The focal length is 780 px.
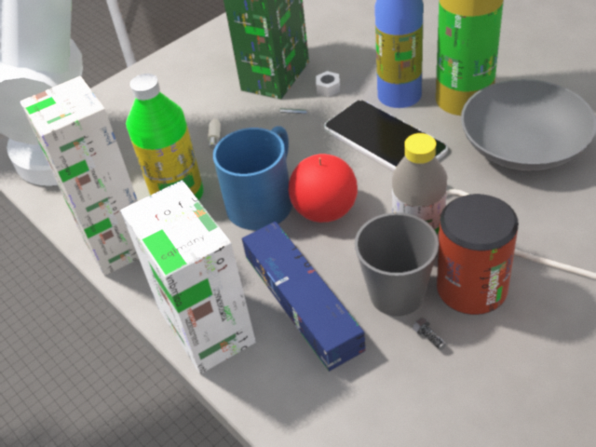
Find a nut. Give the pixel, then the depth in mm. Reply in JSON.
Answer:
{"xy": [328, 84], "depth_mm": 1062}

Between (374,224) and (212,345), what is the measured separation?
0.671ft

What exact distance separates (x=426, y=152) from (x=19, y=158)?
538 mm

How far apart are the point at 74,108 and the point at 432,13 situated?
0.64 meters

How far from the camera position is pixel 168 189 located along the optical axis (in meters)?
0.74

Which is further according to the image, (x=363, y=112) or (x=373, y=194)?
(x=363, y=112)

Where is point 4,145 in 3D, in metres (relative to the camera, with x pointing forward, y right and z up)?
(1.070, -0.405, 0.107)

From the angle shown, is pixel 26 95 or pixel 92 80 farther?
pixel 92 80

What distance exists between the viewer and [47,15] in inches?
33.69

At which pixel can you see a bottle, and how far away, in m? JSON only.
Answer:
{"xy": [420, 182], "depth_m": 0.775}

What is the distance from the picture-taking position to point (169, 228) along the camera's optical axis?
708 millimetres

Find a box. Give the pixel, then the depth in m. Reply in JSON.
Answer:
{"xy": [304, 296], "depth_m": 0.795}

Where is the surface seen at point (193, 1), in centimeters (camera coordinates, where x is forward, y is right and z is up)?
(270.7, -36.6, 77.6)

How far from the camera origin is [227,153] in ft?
2.99

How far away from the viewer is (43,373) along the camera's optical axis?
5.600 ft

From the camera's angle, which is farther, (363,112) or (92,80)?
(92,80)

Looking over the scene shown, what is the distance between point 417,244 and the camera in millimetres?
806

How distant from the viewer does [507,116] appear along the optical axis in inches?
39.13

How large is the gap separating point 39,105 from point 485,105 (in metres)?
0.54

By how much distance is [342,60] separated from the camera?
1126mm
